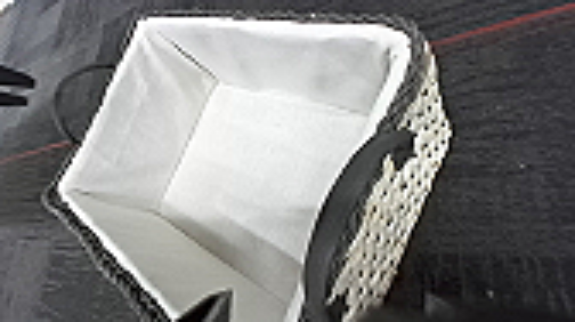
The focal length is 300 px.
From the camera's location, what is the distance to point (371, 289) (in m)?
0.269

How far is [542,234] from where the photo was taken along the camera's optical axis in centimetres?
26.6

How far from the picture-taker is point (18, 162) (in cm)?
91.2

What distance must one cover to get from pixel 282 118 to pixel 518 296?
32.2 cm

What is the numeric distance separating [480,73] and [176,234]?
437 mm

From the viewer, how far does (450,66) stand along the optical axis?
348 mm

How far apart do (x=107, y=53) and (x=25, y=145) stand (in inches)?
16.63

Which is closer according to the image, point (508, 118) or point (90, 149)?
point (508, 118)

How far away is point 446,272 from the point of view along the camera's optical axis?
29.5 cm

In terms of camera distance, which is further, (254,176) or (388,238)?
(254,176)

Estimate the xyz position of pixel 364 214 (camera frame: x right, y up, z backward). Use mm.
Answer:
(57, -34, -199)

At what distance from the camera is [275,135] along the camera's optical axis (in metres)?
0.424

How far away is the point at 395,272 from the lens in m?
0.309

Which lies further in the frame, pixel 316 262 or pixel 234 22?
pixel 234 22

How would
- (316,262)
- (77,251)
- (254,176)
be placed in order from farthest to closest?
(77,251) > (254,176) > (316,262)

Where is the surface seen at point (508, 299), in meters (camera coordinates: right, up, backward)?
(0.205, -0.122, -0.265)

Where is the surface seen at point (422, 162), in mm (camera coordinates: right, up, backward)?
(129, 1, -269)

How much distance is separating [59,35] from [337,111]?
44.74 inches

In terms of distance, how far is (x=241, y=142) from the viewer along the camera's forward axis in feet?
1.488

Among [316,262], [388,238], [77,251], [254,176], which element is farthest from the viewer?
[77,251]

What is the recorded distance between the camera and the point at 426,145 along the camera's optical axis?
0.852ft

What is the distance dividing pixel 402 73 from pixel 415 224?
192 millimetres

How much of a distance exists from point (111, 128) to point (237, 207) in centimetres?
20.2
